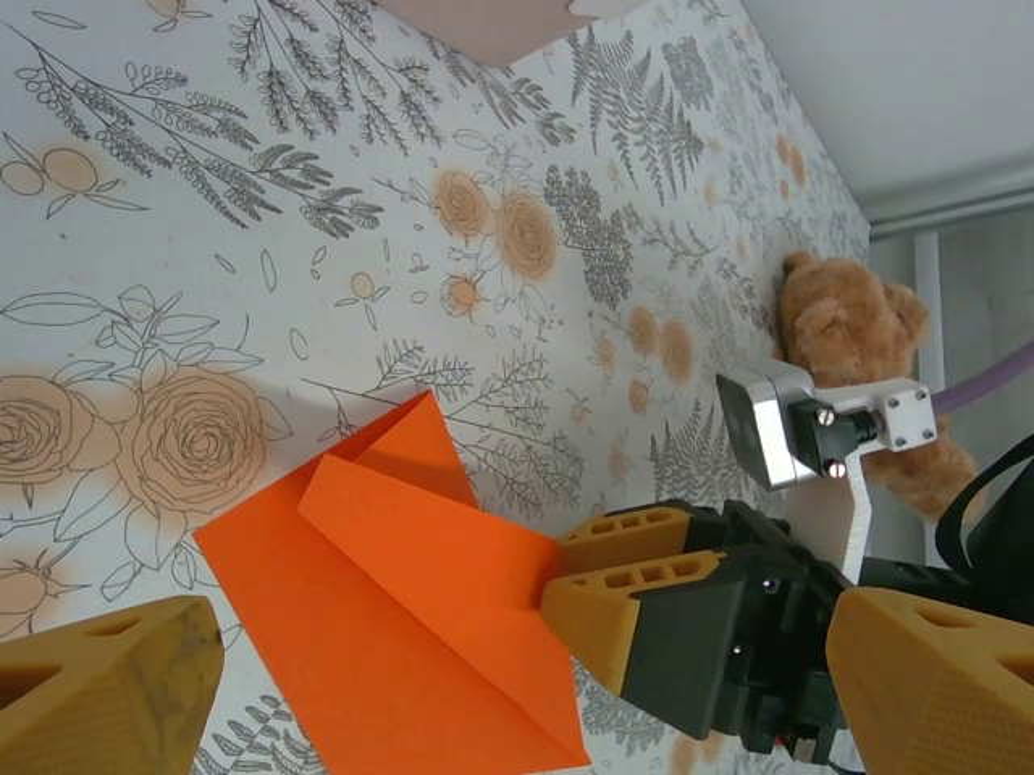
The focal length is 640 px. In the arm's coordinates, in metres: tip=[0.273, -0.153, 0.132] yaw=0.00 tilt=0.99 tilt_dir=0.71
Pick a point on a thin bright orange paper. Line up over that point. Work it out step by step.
Thin bright orange paper: at (382, 596)
Going straight down, the gripper lands at: (188, 558)
Error right in the picture: about 0.060 m
Error up in the picture: about -0.018 m
Picture right, in the arm's axes = (cos(yaw), sin(yaw)) = (cos(0.00), sin(0.00)) = (1.000, 0.000)
Picture up, in the arm's axes = (-sin(yaw), cos(yaw)) = (0.000, 1.000)
Move = error right * picture right + error up * picture up = 0.060 * (1.000, 0.000) + (-0.018) * (0.000, 1.000) = (0.060, -0.018) m
Target = tip + move = (0.273, -0.153) + (0.060, -0.018) = (0.333, -0.171) m
Distance to move = sqrt(0.060^2 + (-0.018)^2) = 0.063 m
Lined up already (within 0.02 m)? 0.063 >= 0.02, so no
